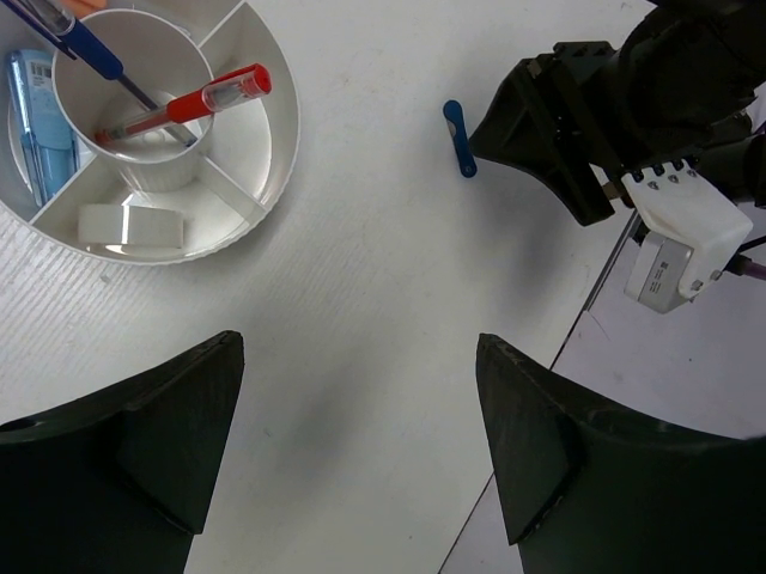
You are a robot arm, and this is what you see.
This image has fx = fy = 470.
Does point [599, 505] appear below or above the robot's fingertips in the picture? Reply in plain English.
In the picture, point [599, 505] is below the robot's fingertips.
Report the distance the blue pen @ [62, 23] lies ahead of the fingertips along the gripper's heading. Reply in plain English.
0.093 m.
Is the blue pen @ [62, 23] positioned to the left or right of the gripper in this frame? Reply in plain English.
The blue pen @ [62, 23]? left.
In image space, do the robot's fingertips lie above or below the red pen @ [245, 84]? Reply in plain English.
The robot's fingertips appear below the red pen @ [245, 84] in the camera image.
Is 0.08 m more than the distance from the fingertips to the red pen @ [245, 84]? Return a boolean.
False
